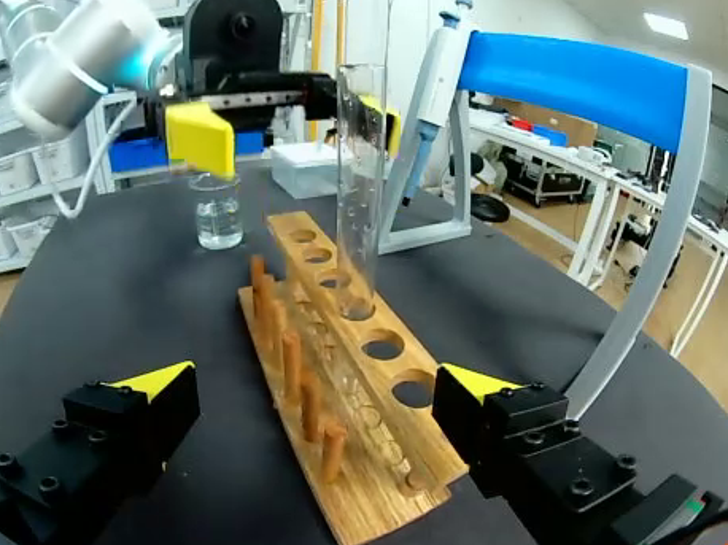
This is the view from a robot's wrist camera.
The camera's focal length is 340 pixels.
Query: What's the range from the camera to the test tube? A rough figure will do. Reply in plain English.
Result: Depth: 113 mm.
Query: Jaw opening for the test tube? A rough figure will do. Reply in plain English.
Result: About 18 mm across.
